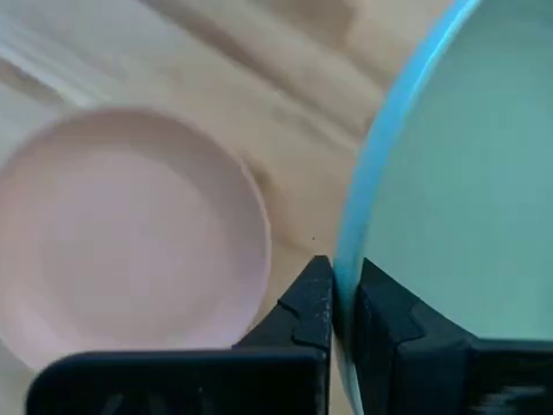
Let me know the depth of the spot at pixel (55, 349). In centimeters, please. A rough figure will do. Roughly 29cm
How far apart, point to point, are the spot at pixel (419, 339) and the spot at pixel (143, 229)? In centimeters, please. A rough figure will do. Roughly 26cm
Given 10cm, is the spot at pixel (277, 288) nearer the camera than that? Nope
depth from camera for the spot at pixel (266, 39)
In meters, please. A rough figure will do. Roughly 0.28m
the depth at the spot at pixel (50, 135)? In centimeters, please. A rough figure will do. Roughly 28cm
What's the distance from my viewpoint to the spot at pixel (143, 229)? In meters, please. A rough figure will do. Roughly 0.28m
